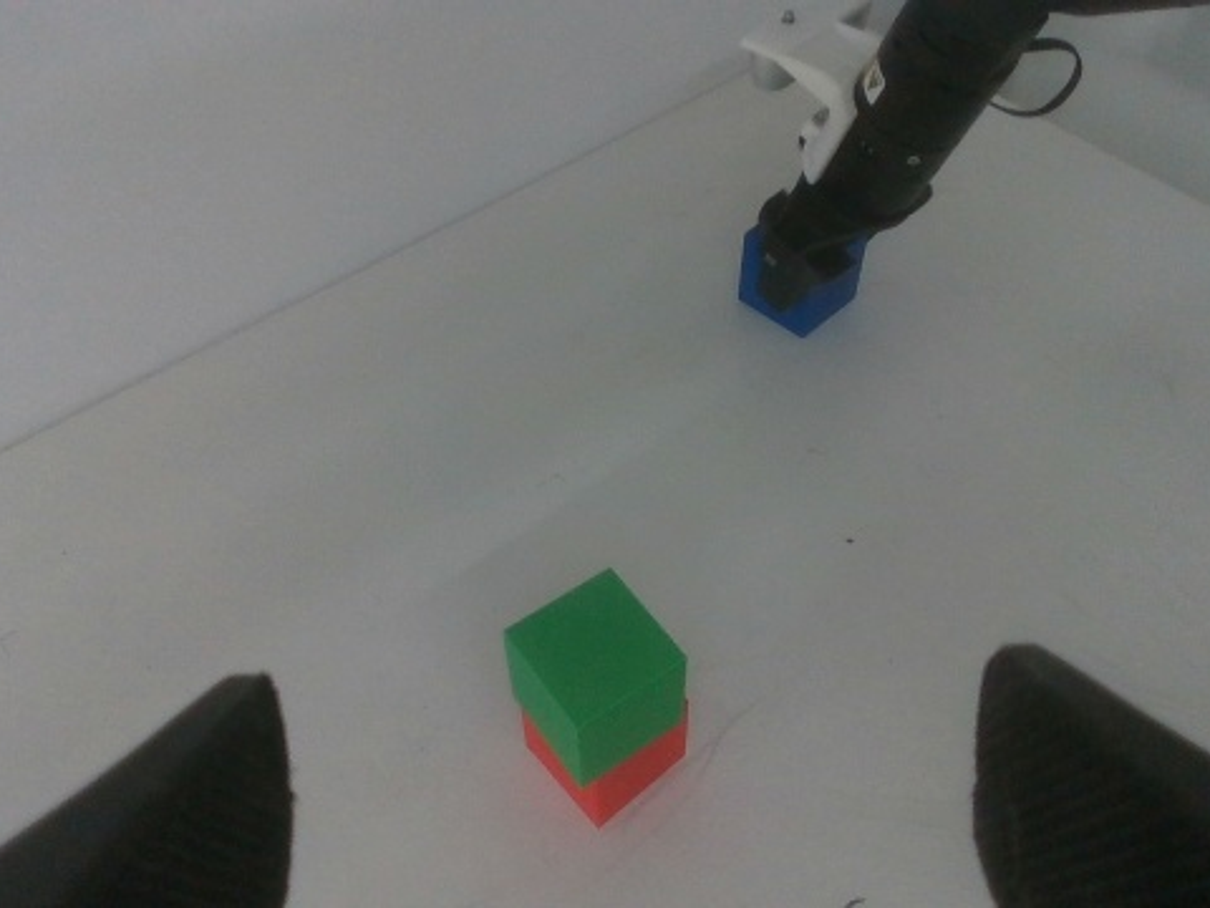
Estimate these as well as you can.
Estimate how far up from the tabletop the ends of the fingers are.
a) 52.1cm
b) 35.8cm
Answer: b) 35.8cm
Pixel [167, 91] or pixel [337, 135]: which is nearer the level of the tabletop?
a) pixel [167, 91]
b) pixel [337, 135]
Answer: b) pixel [337, 135]
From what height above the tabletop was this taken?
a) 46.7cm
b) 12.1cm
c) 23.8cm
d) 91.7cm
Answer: a) 46.7cm
